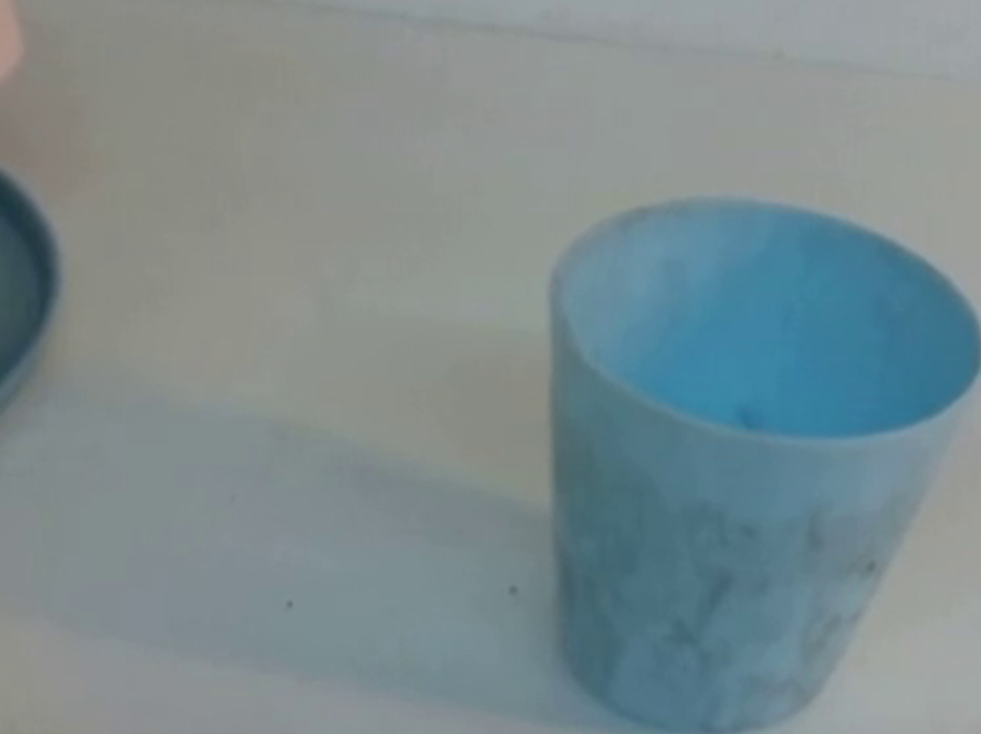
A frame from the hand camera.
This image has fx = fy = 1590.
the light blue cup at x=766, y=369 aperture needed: 7 centimeters.
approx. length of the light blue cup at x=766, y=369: 11 centimeters.
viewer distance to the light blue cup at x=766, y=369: 34 centimeters.
